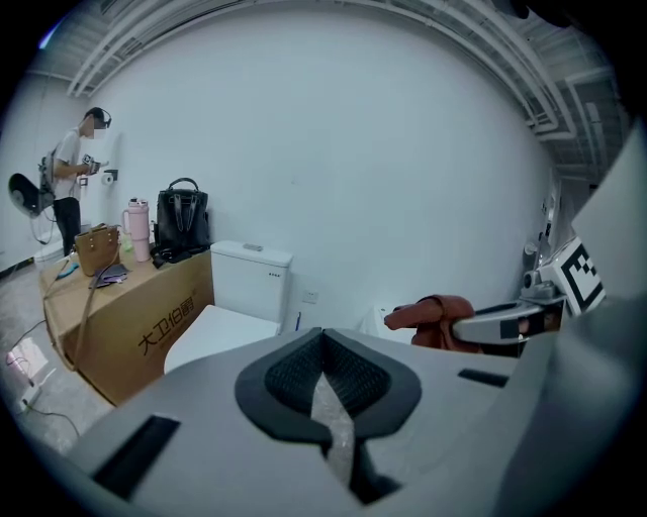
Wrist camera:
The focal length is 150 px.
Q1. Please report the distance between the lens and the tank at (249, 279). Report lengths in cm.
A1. 61.1 cm from the camera.

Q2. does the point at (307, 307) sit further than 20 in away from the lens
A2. Yes

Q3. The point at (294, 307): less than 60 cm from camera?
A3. No

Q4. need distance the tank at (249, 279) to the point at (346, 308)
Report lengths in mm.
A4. approx 583 mm

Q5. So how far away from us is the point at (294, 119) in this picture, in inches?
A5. Looks like 23.9 in.

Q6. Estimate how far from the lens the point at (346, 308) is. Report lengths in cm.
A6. Approximately 90.0 cm.

